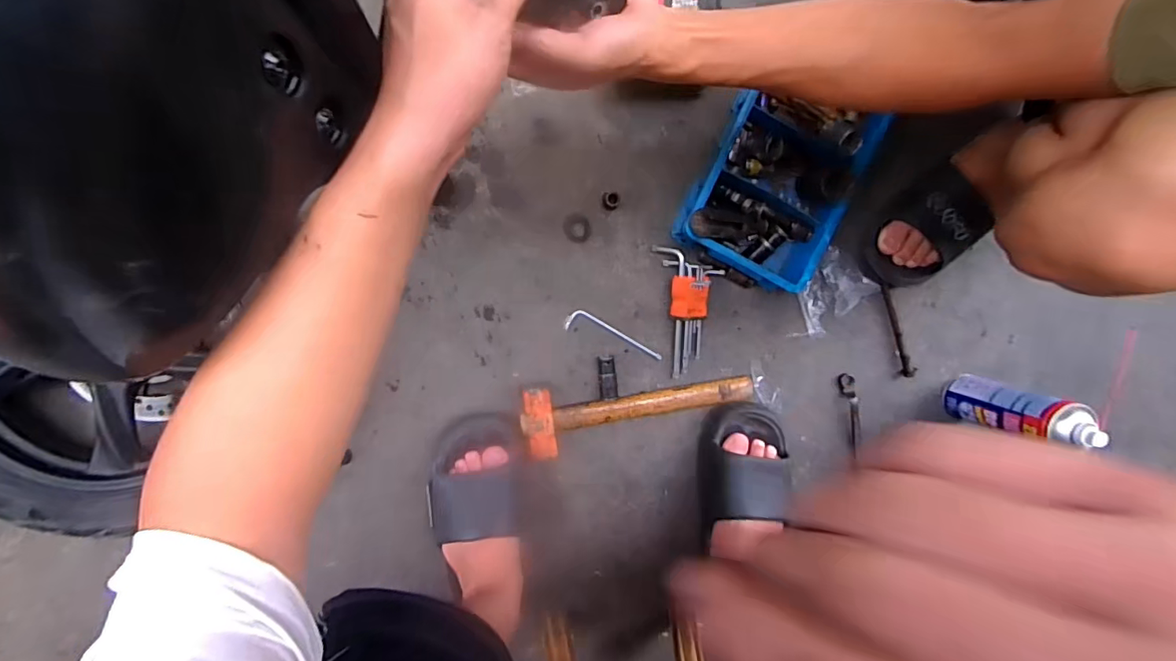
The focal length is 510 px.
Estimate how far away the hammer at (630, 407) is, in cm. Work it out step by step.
Opposite edges: (521, 410), (754, 396)
Actual size across the line of sight ≈ 31.0 cm
Apparent size = √((754 - 521)² + (410 - 396)²) = 233 px
Depth = focal length × actual size / apparent size = 510 × 31.0 / 233 = 67.9 cm
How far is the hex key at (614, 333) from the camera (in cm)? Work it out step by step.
Opposite edges: (563, 324), (662, 357)
Actual size across the line of sight ≈ 13.8 cm
Apparent size = √((662 - 563)² + (357 - 324)²) = 104 px
Depth = focal length × actual size / apparent size = 510 × 13.8 / 104 = 67.7 cm
